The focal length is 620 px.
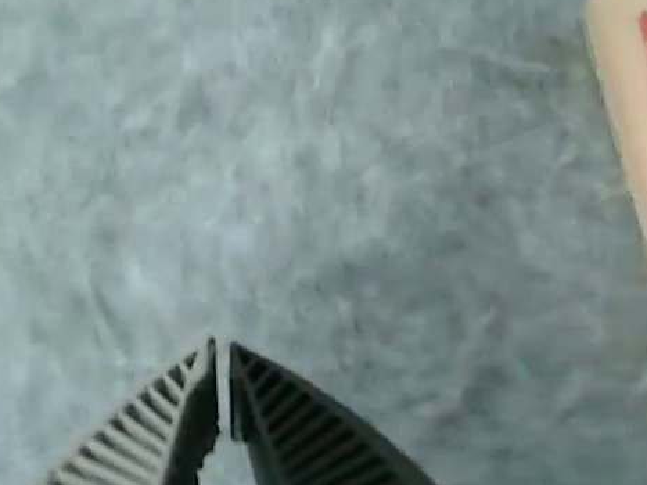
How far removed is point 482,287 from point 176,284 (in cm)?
8.0

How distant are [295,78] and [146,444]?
114 mm

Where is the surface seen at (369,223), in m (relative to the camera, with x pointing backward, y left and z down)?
(-0.166, -0.012, -0.005)

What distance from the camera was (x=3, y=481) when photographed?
161 mm

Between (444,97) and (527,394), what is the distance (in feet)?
0.261

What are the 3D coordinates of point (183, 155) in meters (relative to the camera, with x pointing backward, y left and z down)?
(-0.174, 0.039, -0.024)

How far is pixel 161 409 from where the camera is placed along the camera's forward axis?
0.099 metres

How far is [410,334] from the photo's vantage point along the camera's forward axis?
0.160 meters

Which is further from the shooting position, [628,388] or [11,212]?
[11,212]

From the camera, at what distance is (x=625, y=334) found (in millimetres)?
156

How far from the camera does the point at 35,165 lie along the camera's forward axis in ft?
0.582

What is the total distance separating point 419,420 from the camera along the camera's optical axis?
0.156 meters

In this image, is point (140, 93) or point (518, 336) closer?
point (518, 336)

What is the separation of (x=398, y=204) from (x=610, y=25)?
0.225 feet

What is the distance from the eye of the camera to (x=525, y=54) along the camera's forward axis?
17.2 cm

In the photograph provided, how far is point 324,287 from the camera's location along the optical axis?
6.45 inches

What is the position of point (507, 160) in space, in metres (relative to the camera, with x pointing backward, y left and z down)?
(-0.167, -0.048, -0.021)

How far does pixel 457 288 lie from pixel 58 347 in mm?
108

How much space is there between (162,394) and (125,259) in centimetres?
7.4

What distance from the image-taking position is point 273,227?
168 mm
